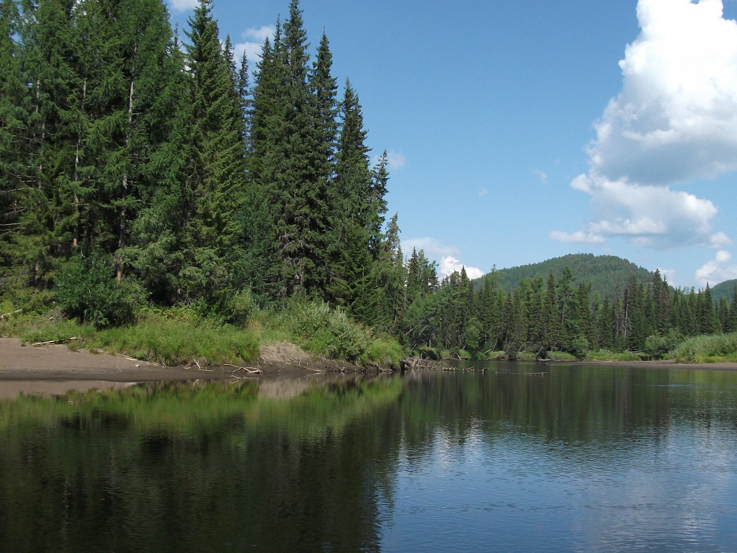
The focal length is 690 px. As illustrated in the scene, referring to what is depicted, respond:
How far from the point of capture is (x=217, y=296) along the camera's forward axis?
1743 inches

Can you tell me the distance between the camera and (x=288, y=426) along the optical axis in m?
21.5

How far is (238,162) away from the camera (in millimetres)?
47889

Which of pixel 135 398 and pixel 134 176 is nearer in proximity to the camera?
pixel 135 398

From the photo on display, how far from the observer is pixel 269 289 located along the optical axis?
5388 cm

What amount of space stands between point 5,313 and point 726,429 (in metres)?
34.9

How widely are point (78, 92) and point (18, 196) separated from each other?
7006 mm

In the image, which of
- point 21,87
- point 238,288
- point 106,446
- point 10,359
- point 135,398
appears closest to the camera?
point 106,446

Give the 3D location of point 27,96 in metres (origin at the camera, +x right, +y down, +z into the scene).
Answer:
(-19.38, -10.26, 39.96)

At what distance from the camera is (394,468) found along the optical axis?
16.5m

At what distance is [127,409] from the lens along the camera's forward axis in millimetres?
23066

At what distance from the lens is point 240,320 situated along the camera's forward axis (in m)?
46.5

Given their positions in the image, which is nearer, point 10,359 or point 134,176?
point 10,359

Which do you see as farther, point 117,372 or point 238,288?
point 238,288

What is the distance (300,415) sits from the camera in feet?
80.0

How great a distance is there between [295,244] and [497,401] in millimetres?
25137

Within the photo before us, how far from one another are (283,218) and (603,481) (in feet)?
141

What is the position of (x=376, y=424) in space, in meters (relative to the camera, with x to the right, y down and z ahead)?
(0.28, 5.05, 23.53)

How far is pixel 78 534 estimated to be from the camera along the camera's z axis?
10283mm

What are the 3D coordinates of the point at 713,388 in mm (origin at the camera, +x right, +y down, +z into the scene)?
(24044, 7812, 47487)

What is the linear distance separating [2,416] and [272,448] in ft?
26.9

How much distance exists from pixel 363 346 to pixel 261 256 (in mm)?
10400

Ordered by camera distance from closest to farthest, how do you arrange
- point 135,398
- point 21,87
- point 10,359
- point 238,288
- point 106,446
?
point 106,446
point 135,398
point 10,359
point 21,87
point 238,288
